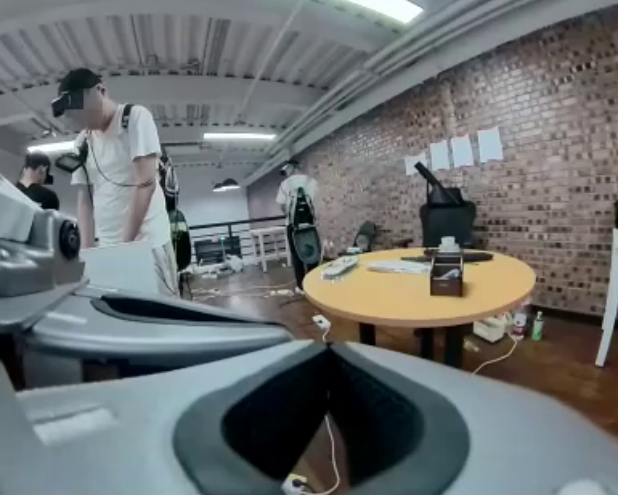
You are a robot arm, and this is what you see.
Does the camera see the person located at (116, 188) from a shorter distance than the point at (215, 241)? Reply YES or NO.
YES
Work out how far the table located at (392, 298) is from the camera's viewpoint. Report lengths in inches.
30 inches from the camera.
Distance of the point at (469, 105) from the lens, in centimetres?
Somewhere near 176 centimetres.
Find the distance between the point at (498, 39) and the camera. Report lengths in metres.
Around 1.28 metres.
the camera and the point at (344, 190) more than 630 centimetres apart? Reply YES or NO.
NO
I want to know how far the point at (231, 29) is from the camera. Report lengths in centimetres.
Somewhere near 188 centimetres.
